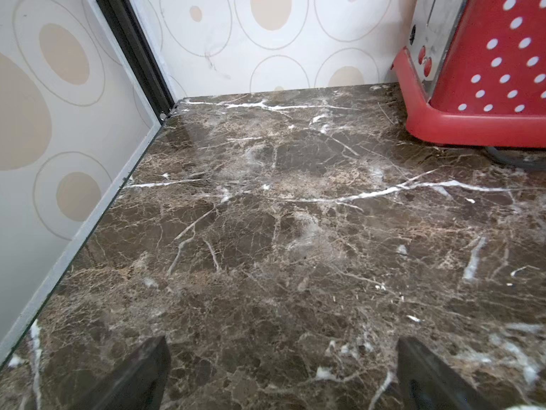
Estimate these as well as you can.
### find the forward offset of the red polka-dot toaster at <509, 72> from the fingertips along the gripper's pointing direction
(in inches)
6.1 in

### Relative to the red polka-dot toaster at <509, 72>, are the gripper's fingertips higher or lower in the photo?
lower

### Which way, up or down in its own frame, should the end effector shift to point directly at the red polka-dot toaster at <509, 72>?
up

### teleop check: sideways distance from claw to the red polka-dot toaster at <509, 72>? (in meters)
right 0.184 m

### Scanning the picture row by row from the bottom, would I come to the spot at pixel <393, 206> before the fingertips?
no

